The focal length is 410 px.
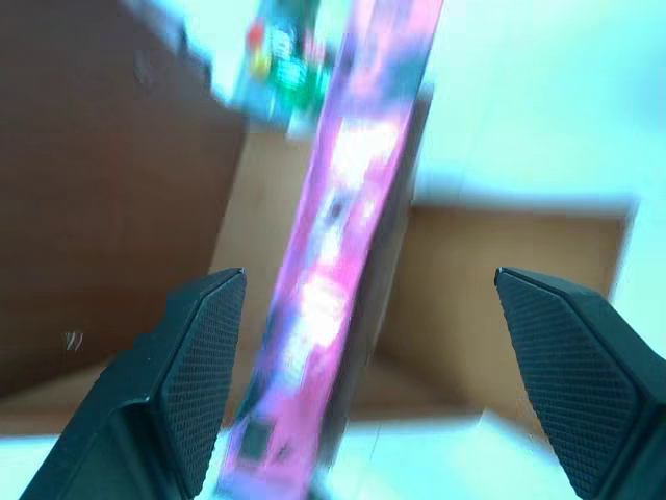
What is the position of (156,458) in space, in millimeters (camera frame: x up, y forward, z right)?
(-33, 64, -28)

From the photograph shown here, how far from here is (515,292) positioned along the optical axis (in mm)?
101

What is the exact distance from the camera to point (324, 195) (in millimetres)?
145

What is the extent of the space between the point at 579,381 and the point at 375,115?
0.105 metres

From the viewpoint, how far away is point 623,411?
6.2cm

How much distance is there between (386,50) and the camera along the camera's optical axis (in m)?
0.145

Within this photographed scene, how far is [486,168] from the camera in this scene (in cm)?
35.7

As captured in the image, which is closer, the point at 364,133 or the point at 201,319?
the point at 201,319

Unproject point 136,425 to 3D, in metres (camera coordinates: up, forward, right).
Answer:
(-0.026, 0.060, -0.029)

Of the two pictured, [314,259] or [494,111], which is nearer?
[314,259]

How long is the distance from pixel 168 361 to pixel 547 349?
72mm

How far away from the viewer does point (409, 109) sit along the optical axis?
0.461 ft

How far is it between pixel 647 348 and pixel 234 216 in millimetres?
298

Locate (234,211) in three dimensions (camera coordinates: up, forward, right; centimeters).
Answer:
(3.1, 33.1, -8.0)

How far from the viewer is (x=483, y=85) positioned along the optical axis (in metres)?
0.380

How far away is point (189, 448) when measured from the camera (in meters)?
0.069

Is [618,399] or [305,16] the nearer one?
[618,399]

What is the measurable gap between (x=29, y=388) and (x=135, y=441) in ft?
0.550

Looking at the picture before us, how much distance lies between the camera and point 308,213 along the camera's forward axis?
0.479ft

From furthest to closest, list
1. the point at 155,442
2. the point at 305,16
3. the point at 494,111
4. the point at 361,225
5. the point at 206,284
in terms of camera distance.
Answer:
the point at 305,16
the point at 494,111
the point at 361,225
the point at 206,284
the point at 155,442

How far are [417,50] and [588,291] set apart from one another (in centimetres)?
10.1

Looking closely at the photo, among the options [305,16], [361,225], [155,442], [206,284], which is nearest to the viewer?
[155,442]

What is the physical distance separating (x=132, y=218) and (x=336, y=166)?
14.2 centimetres
